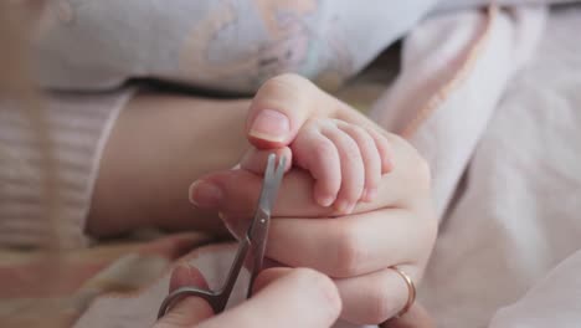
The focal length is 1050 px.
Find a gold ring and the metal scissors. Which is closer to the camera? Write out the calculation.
Gold ring: pixel (409, 291), depth ≈ 42.4 cm
Metal scissors: pixel (245, 246), depth ≈ 38.5 cm
Comparison: 38.5 < 42.4
Answer: metal scissors
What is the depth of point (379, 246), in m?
0.413
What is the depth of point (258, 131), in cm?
40.5
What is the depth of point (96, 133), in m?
0.521
